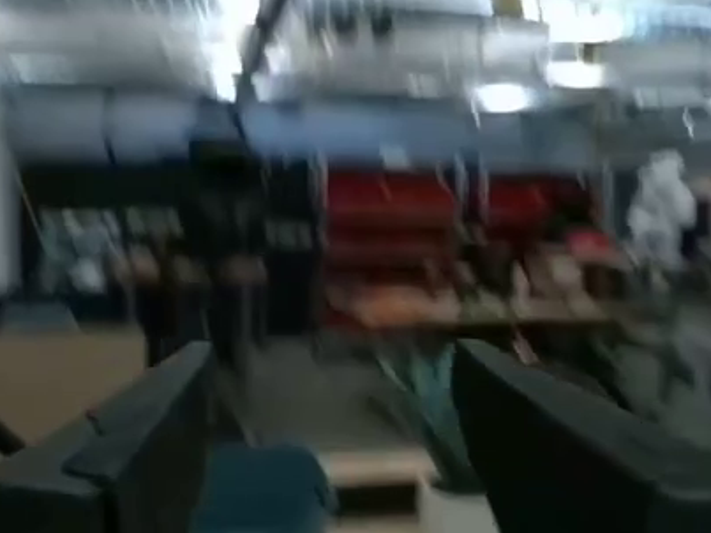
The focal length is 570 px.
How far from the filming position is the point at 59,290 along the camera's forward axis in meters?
2.296

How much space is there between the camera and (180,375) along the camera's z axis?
0.278 ft

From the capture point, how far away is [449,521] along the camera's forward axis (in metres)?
0.662

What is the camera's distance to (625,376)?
321.1 centimetres

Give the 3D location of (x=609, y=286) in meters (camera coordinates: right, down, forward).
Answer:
(1.364, 0.110, 3.335)

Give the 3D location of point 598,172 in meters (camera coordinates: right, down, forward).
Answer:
(1.495, -0.589, 3.804)

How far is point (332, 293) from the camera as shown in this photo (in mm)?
3413

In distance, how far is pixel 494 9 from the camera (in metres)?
3.596

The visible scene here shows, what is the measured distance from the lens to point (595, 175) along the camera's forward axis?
3794 millimetres

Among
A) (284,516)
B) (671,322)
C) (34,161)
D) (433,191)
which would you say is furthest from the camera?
(433,191)

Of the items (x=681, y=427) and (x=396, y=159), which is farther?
(x=396, y=159)

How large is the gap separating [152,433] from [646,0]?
410.3 cm

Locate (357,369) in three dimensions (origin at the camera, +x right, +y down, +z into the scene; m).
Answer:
(-0.002, 0.597, 3.349)

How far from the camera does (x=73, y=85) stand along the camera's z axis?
3233 mm

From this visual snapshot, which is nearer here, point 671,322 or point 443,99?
point 671,322

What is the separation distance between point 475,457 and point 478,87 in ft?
12.994

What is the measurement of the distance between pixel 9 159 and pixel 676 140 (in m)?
4.044

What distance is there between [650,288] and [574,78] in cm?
142.6

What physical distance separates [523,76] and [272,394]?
2.547 metres

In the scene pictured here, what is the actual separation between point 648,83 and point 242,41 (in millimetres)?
2527

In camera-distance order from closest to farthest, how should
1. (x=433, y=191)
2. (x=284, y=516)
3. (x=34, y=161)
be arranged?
(x=284, y=516), (x=34, y=161), (x=433, y=191)

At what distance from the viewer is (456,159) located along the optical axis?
12.314 ft

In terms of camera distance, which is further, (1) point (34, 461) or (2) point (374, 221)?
(2) point (374, 221)
